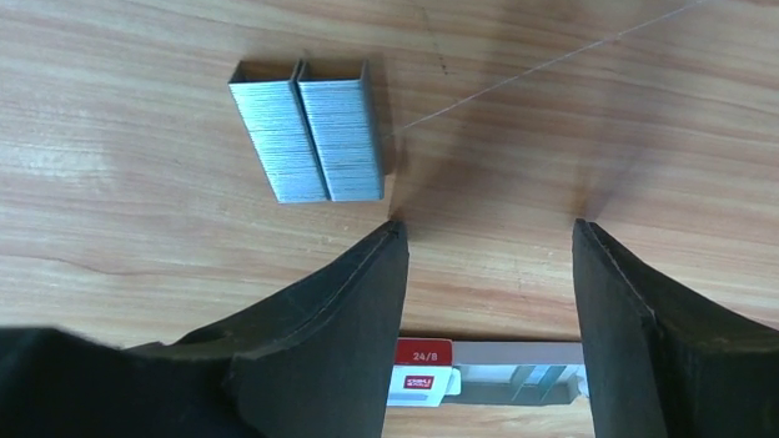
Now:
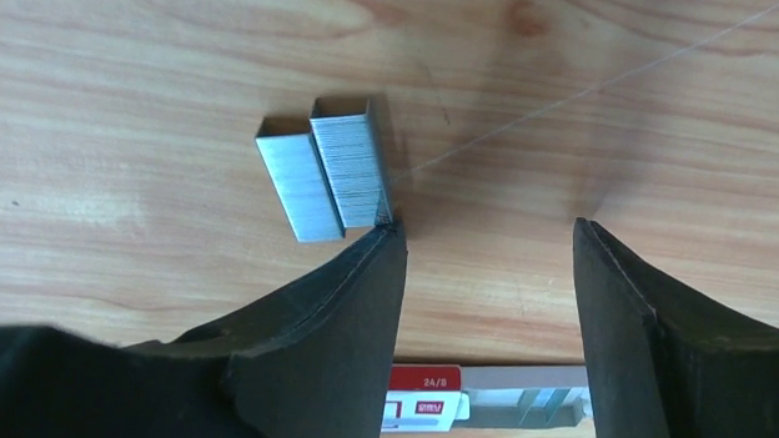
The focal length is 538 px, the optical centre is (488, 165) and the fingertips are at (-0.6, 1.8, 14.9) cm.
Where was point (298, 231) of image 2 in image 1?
[279, 191]
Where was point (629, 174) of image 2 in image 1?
[643, 138]
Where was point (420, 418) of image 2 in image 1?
[408, 393]
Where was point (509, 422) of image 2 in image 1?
[502, 398]
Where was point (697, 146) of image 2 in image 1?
[717, 109]
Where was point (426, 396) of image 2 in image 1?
[415, 370]
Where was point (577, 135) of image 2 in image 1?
[588, 92]
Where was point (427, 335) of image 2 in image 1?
[417, 307]
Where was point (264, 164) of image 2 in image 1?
[240, 115]
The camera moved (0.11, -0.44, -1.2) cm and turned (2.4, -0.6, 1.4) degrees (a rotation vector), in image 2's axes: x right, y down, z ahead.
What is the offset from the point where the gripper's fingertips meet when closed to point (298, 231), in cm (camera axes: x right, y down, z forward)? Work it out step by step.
Match in image 1: (279, 191)
Lens distortion: small, but the shift is too small to rely on once the turn is undone
Depth by eye ~ 13.8 cm
Right of the camera = (x - centre x) * depth / focal length = (298 - 488) * 13.8 / 538 = -4.9 cm
Down from the camera = (y - centre y) * depth / focal length = (231 - 165) * 13.8 / 538 = 1.7 cm
From the fingertips = (right, down, depth) - fingertips = (-4.9, 1.7, 13.8) - (-0.6, 1.8, 14.9) = (-4.3, -0.1, -1.1) cm
Between the fingers? maybe
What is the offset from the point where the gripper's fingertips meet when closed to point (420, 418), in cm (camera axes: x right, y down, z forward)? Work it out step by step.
Match in image 1: (408, 393)
Lens distortion: small
Without the rotation = (408, 393) rotated by (-2.4, 0.6, -1.4) degrees = (418, 422)
Shift in y = 422 - 418 = 4 px, too small to triangulate
Depth by eye ~ 20.4 cm
Right of the camera = (x - centre x) * depth / focal length = (420 - 488) * 20.4 / 538 = -2.6 cm
Down from the camera = (y - centre y) * depth / focal length = (418 - 165) * 20.4 / 538 = 9.6 cm
From the fingertips = (right, down, depth) - fingertips = (-2.6, 9.6, 20.4) - (-0.6, 1.8, 14.9) = (-2.0, 7.8, 5.5) cm
Between the fingers? no
